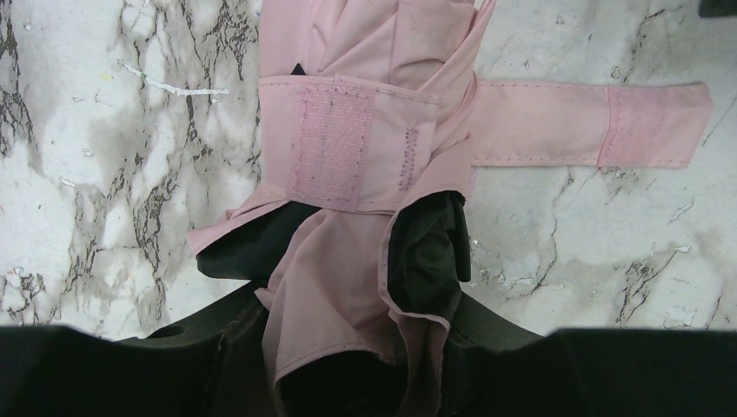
Judging by eye, the long strap at x=591, y=136 is 136 mm from the camera.
In camera coordinates, the pale pink umbrella at x=365, y=147 has a depth of 87 mm.
Of the point at x=72, y=46 and the point at x=324, y=116, the one with the larger depth is the point at x=72, y=46.
Out of the point at x=113, y=200 and the point at x=406, y=69, closest to the camera is the point at x=406, y=69.
Between the pale pink umbrella at x=365, y=147 and the point at x=113, y=200, the distance is 128 mm.
Measured in 3D, the distance from the point at x=406, y=69 to the long strap at x=591, y=136 is 90 mm.
In camera coordinates, the point at x=473, y=266 has a depth of 152 mm.
The segment joining the point at x=72, y=46 and the point at x=324, y=116 has a length of 122 mm.
